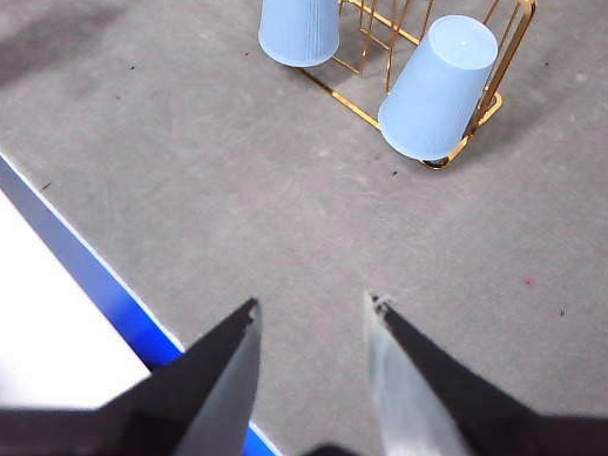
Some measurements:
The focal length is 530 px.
Q: How much more forward travel do the fingers need to be level with the blue ribbed cup @ (x=298, y=33)? Tell me briefly.
A: Roughly 0.404 meters.
Q: left or right of the gripper, the blue ribbed cup @ (x=298, y=33)? Answer in a sentence.
A: It's left for the blue ribbed cup @ (x=298, y=33).
Q: In the gripper's frame of reference, is the blue ribbed cup @ (x=298, y=33) up or down from the jaws' axis, and how much? Tell me briefly.
A: 0.046 meters up relative to the gripper axis.
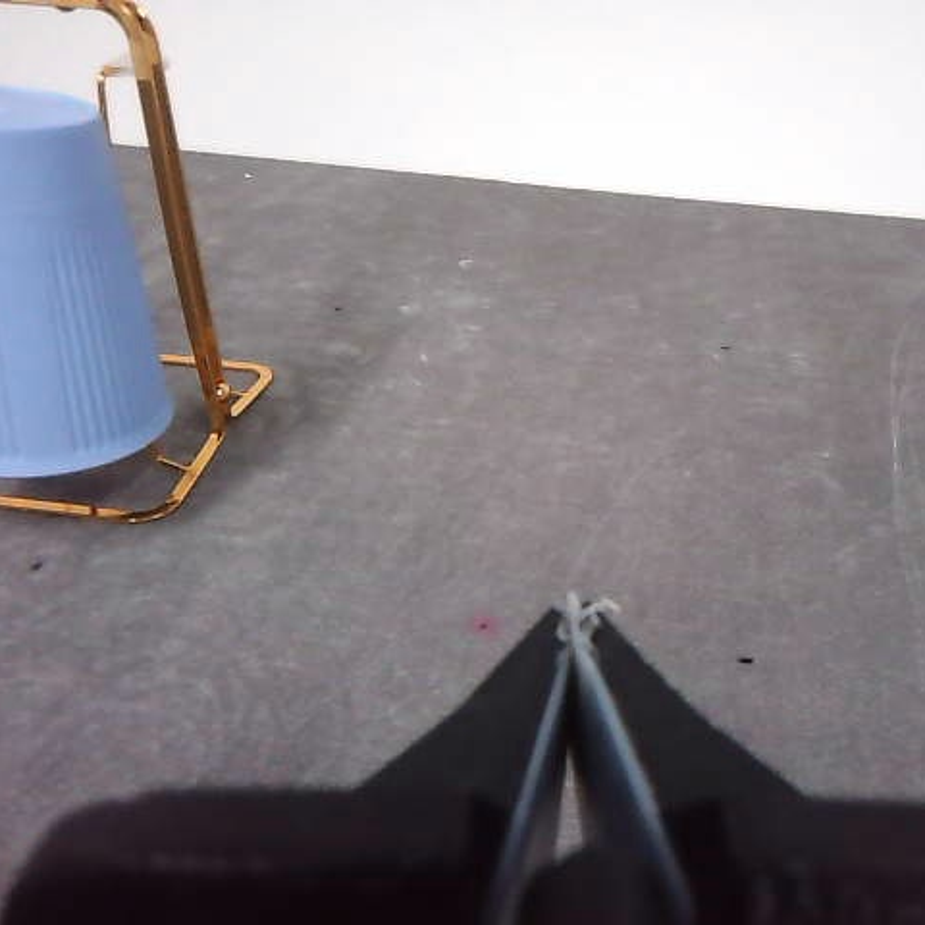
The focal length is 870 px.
Q: How much more forward travel do the fingers need to be level with the blue ribbed cup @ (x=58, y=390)? Tell me briefly.
A: Roughly 0.151 meters.
Q: left or right of the gripper, the blue ribbed cup? Answer in a sentence.
A: It's left for the blue ribbed cup.
